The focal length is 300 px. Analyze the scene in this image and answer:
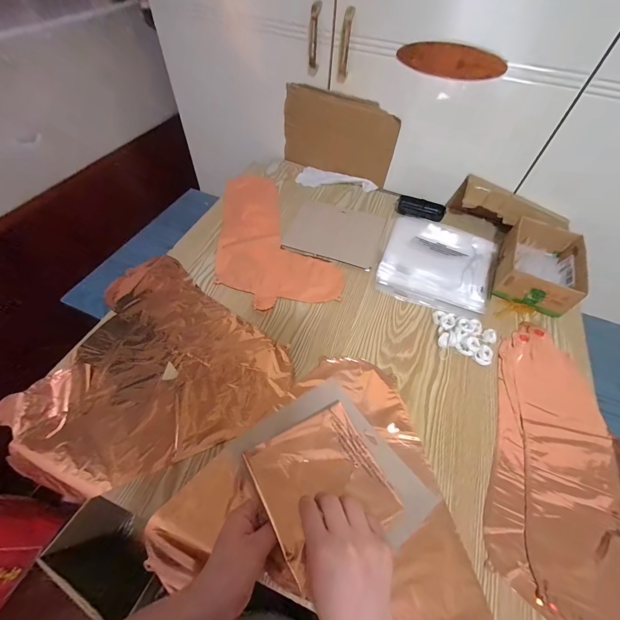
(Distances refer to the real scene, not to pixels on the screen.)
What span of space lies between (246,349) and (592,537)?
0.512 metres

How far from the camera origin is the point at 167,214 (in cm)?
70.1

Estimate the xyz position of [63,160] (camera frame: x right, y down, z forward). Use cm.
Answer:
(-66.9, -40.5, 82.4)

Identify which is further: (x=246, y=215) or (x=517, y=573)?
(x=246, y=215)

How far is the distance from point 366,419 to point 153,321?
0.384 metres

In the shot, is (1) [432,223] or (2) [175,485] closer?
(2) [175,485]

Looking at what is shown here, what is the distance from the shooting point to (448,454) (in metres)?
0.422

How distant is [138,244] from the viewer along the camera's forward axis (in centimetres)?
65.8

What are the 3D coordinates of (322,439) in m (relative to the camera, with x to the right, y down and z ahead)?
(0.015, 0.157, 0.368)

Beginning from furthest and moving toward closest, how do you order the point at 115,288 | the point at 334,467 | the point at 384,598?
the point at 115,288
the point at 334,467
the point at 384,598

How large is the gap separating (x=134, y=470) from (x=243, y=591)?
0.654 ft

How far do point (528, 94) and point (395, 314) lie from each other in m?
0.510

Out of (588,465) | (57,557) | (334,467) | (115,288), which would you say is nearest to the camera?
(334,467)

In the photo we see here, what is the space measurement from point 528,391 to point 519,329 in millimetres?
120

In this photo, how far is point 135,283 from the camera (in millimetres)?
570

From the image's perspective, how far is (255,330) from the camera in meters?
0.523

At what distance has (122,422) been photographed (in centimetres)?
42.2

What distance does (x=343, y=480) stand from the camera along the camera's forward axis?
1.122 feet

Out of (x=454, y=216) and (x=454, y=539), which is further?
(x=454, y=216)

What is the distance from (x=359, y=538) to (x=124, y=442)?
326mm

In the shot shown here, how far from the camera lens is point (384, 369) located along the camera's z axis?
0.494 meters

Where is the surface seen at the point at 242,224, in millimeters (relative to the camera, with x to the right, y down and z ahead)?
(-152, -193, 683)

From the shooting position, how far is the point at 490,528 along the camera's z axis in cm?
37.3
